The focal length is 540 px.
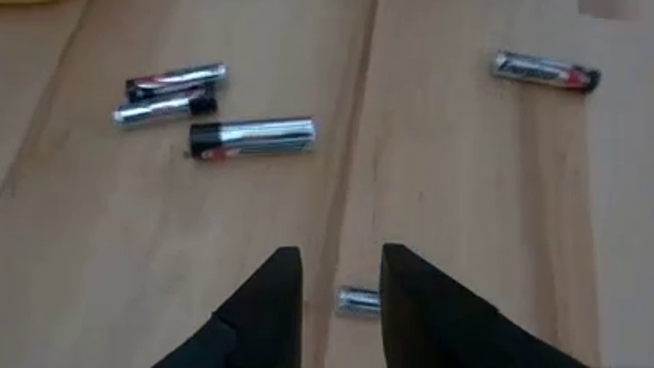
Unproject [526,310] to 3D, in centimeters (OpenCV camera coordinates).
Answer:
(7.0, 4.4, 20.0)

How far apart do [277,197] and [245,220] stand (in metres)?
0.01

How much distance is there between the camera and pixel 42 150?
0.707 ft

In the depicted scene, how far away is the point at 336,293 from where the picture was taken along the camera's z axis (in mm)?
198

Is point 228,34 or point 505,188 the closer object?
point 505,188

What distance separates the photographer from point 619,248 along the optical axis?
212 mm

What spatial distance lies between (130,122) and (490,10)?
171 mm

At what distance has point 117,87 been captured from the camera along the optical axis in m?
0.23

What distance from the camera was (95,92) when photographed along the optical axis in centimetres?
22.9

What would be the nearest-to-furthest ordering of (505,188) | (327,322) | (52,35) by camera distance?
1. (327,322)
2. (505,188)
3. (52,35)

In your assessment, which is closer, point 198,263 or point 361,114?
point 198,263

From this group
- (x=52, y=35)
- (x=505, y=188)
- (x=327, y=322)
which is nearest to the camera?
(x=327, y=322)

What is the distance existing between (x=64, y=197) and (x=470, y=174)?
161 mm

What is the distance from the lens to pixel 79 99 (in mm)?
228

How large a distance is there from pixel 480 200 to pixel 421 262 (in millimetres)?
127

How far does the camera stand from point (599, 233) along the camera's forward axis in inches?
8.43

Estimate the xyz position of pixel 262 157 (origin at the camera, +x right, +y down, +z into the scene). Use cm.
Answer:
(-2.7, -1.1, 22.0)

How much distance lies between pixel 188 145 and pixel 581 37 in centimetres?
18.2

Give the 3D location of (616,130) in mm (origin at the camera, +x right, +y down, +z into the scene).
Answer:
(118, -22, 234)

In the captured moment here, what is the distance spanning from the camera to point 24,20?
24.4 centimetres

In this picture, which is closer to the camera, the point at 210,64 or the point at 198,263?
the point at 198,263

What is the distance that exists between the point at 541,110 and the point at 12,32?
241 millimetres

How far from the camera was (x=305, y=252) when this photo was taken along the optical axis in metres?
0.20
